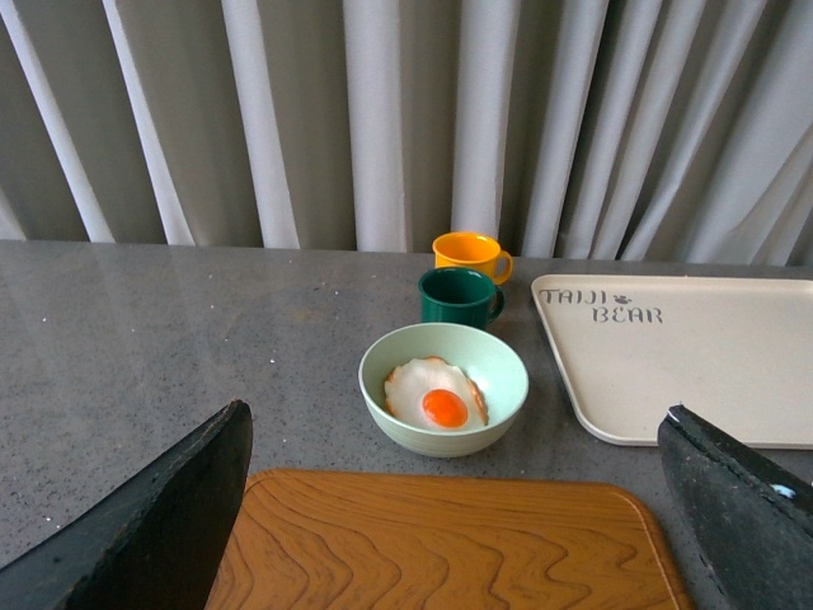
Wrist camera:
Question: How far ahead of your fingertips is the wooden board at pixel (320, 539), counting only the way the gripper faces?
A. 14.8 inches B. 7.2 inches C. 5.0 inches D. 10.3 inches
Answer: C.

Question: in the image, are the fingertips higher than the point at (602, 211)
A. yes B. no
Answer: B.

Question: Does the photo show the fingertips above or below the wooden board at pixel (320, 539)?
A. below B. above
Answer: B.

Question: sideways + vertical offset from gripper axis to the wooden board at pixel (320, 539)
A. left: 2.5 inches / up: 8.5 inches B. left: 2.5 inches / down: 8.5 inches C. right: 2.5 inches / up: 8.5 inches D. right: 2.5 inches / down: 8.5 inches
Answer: B.

